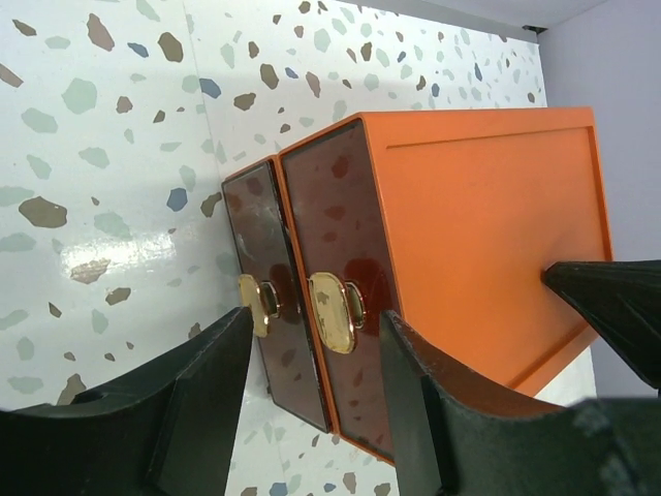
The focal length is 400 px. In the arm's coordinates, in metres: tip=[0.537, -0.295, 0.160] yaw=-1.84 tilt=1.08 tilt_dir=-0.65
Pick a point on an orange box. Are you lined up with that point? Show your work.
Orange box: at (432, 216)
Spot straight below the gripper: (196, 308)
Gap right in the image ≈ 0.059 m
Gap up in the image ≈ 0.044 m
Image right, in the arm's axes = (cos(yaw), sin(yaw)) = (cos(-1.84), sin(-1.84)) = (-0.266, -0.964)
Image up, in the arm's axes = (-sin(yaw), cos(yaw)) = (0.964, -0.266)
Move = gap right * image right + gap up * image up = 0.059 * (-0.266, -0.964) + 0.044 * (0.964, -0.266) = (0.027, -0.069) m
Target = tip + move = (0.537, -0.295) + (0.027, -0.069) = (0.564, -0.364) m
Length of the move = sqrt(0.027^2 + (-0.069)^2) = 0.074 m
Lined up (within 0.02 m)? 0.074 >= 0.02, so no
